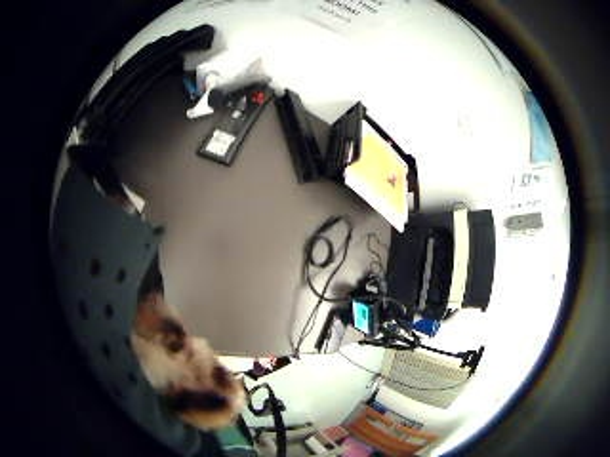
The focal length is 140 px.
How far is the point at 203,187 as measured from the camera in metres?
0.26

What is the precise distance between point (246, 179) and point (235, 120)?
0.15m

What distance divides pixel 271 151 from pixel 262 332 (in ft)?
1.48

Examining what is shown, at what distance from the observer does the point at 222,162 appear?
0.27m

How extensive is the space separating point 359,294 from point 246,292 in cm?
33.3

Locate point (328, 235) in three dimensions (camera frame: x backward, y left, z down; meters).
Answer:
(-0.397, -0.053, 0.042)

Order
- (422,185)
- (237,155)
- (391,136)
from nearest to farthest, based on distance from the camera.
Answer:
1. (237,155)
2. (391,136)
3. (422,185)

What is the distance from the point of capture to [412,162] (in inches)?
18.73

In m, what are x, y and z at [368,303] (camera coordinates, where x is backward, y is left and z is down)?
(-0.349, -0.166, 0.234)

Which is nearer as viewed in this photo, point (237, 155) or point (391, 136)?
point (237, 155)

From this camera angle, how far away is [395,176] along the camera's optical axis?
421 millimetres

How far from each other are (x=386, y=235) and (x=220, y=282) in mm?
577

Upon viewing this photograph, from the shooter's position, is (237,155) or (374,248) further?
(374,248)

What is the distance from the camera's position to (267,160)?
1.087ft

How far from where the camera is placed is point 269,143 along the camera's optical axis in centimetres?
33.6

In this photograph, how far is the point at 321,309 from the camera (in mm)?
367

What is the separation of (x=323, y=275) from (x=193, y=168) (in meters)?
0.41

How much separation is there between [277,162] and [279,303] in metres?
0.35

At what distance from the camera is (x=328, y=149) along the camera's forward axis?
0.41 m

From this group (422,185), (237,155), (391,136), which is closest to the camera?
(237,155)

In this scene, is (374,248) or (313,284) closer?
(313,284)

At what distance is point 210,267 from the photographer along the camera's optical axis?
0.25 m

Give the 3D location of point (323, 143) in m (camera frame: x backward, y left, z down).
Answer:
(-0.424, -0.043, -0.244)
